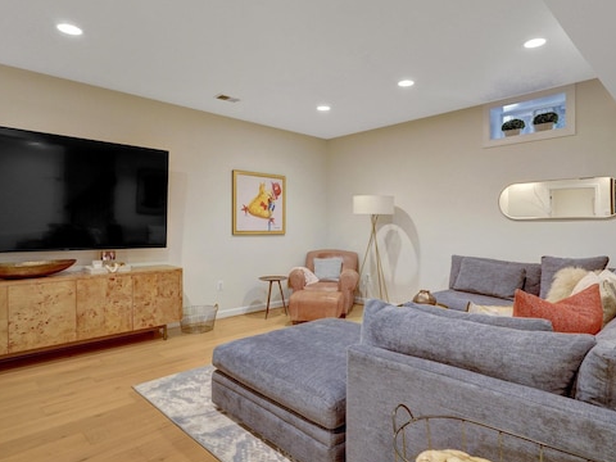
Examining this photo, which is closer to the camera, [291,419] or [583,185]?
[291,419]

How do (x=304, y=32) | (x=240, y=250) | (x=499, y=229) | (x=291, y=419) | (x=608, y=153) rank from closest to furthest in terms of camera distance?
(x=291, y=419) < (x=304, y=32) < (x=608, y=153) < (x=499, y=229) < (x=240, y=250)

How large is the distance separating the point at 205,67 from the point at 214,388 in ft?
8.30

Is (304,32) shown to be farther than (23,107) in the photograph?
No

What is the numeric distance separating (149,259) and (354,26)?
10.2 feet

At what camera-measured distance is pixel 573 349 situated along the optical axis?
1.05 metres

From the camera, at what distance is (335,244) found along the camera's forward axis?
5.91m

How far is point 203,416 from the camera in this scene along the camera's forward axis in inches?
93.3

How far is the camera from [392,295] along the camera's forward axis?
16.8 feet

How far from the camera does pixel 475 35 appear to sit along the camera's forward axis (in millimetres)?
2584

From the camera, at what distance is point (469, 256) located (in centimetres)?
431

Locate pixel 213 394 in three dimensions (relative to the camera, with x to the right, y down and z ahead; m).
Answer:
(-0.59, 1.03, 2.44)

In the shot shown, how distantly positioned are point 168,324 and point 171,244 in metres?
0.87

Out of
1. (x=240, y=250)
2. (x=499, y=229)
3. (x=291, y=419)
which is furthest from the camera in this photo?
(x=240, y=250)

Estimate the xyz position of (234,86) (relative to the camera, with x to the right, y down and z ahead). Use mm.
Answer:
(-689, -1371, 3752)

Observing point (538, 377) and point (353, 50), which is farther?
point (353, 50)

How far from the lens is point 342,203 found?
5840 millimetres

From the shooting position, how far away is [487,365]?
119 centimetres

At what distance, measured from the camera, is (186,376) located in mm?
2987

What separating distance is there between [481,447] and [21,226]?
3.80 metres

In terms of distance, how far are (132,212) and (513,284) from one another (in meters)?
3.83

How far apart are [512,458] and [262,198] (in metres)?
4.47

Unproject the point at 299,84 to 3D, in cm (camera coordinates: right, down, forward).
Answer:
(-7, -137, 363)
